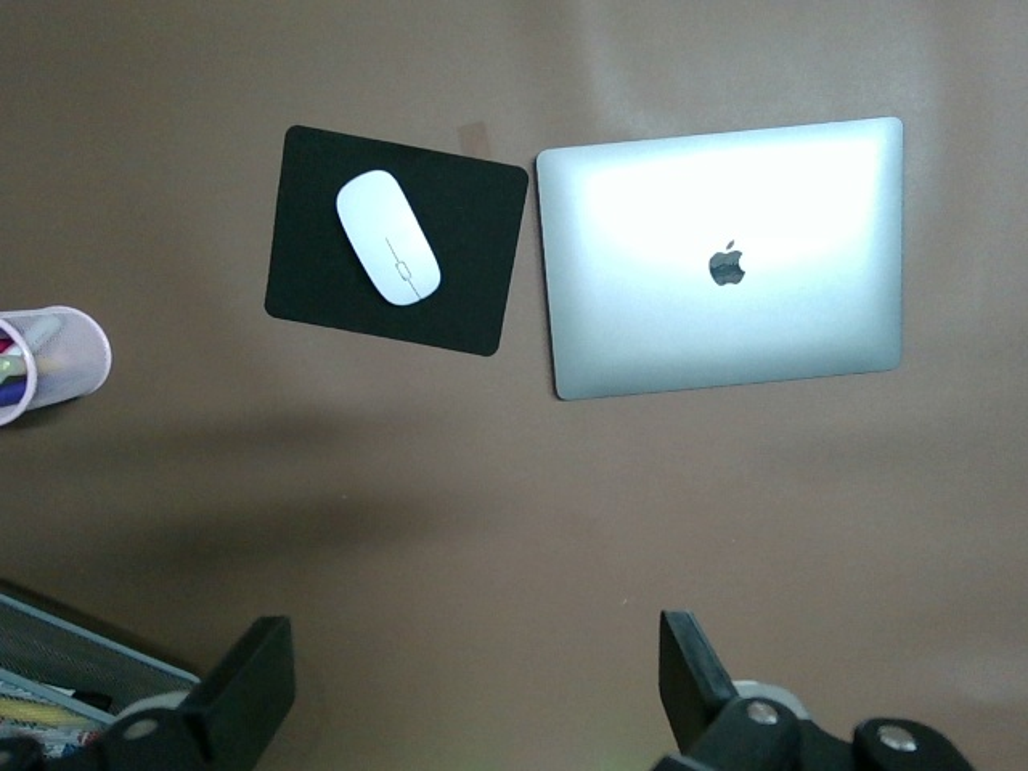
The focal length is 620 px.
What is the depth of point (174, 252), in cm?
53.4
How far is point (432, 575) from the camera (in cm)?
58.4
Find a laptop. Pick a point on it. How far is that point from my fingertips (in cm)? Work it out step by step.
Where the fingertips would meet: at (479, 627), depth: about 16.4 cm
Laptop: at (715, 257), depth: about 52.5 cm
Forward = object depth - fingertip depth = 52.5 - 16.4 = 36.1 cm
Right of the fingertips: about 17.7 cm
Down from the fingertips: about -17.6 cm
Total distance = sqrt(forward^2 + right^2 + down^2) = sqrt(36.1^2 + 17.7^2 + (-17.6)^2) = 43.9 cm
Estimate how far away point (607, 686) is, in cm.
60.3
